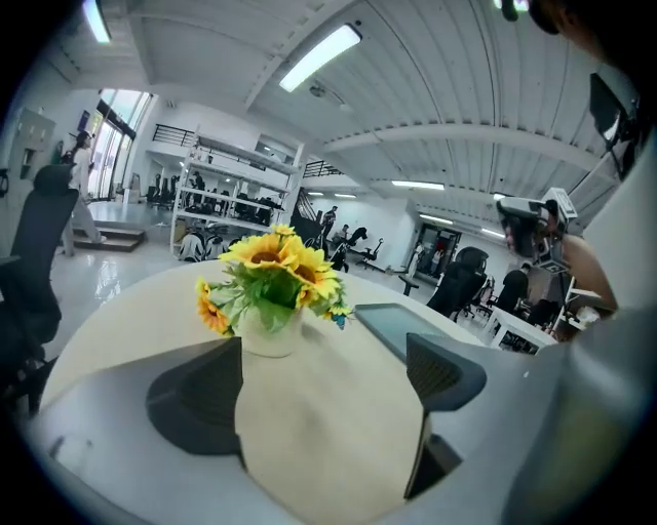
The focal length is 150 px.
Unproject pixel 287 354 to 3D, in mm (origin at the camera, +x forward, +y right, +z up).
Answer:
(210, -61, -142)

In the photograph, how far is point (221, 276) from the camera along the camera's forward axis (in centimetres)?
38.7

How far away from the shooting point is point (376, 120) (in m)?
1.922

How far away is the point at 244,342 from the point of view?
18.6cm

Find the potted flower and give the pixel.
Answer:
(272, 281)

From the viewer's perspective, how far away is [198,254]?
1.807 meters

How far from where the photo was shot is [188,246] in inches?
66.78

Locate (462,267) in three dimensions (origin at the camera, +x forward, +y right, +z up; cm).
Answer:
(88.6, 94.0, -4.1)

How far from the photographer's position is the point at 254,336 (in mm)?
180

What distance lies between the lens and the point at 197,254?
1793mm

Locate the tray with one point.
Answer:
(406,320)

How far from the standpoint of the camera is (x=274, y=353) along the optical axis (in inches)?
7.67
